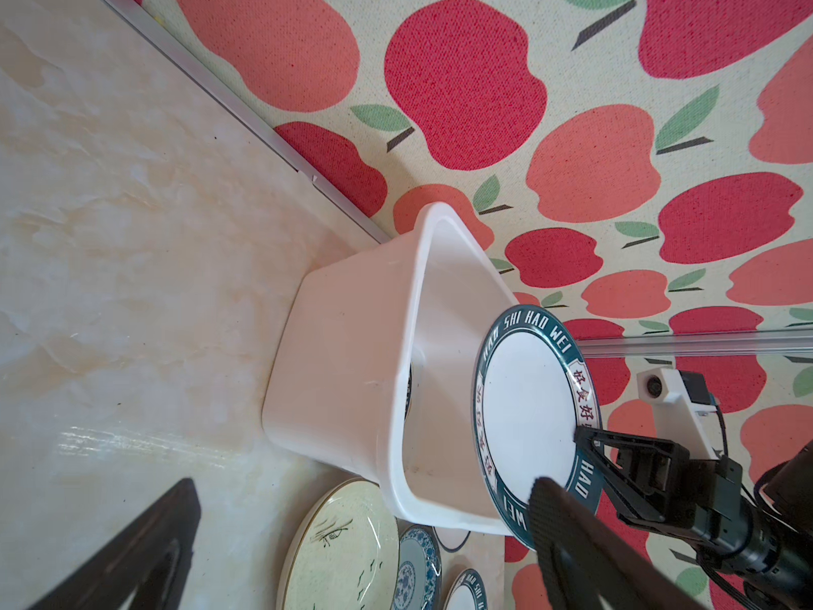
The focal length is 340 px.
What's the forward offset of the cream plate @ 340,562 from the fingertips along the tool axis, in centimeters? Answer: About 15.3 centimeters
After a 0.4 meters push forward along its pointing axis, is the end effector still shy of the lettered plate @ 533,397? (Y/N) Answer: N
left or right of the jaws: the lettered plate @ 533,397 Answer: Right
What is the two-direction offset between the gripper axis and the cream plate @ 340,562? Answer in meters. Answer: 0.029 meters to the left and 0.328 meters down
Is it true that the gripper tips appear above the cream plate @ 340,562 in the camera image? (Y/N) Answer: Y
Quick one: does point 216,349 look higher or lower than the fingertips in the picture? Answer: Higher
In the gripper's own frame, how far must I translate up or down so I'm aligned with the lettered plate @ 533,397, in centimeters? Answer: 10.0 centimeters down
